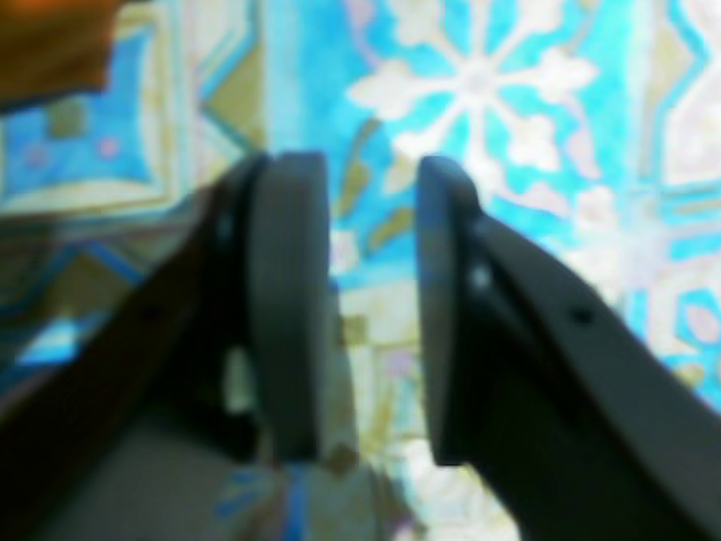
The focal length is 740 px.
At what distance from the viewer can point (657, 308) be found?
0.664ft

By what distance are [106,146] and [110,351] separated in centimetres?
7.9

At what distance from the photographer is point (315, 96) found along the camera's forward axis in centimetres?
15.9

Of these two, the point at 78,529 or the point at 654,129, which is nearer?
the point at 78,529

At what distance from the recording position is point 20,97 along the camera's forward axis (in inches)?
5.45

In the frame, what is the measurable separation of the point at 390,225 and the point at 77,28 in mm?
79

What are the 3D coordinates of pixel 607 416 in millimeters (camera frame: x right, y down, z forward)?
(22, 13, 67)

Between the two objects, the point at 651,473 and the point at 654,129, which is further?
the point at 654,129

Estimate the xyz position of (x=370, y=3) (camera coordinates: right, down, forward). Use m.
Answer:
(0.002, -0.058, 0.159)

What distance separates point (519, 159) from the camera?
0.587 ft

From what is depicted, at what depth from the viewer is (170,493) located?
0.081 meters

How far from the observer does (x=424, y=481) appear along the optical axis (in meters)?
0.189

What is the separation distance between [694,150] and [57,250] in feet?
0.520

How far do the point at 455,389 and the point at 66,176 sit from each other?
0.093m

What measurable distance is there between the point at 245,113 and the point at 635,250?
0.109m

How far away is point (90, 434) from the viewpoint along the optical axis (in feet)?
0.221

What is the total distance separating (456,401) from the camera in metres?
0.096

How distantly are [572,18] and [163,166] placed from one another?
0.101m

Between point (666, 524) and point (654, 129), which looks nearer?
point (666, 524)

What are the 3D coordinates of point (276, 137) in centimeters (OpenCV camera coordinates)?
(-1.8, -2.9, 15.9)

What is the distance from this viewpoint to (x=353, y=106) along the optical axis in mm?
163
